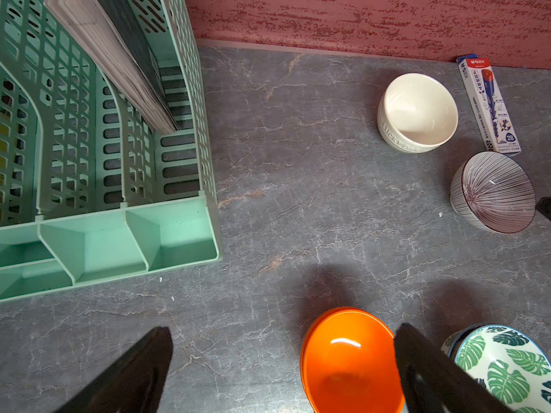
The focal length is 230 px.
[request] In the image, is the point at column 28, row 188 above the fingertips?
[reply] yep
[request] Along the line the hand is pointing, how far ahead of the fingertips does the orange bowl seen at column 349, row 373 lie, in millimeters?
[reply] roughly 103 millimeters
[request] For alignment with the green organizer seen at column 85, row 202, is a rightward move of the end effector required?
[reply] nope
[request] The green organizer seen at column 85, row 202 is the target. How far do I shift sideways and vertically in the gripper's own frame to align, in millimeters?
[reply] left by 256 millimeters; down by 46 millimeters
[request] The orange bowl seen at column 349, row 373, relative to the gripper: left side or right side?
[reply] right
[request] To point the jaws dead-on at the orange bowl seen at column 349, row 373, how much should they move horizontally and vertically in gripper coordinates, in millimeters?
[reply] right by 83 millimeters; down by 212 millimeters
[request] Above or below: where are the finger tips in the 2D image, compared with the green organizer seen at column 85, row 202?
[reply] below
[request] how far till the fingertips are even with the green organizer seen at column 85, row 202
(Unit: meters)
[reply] roughly 0.208 meters
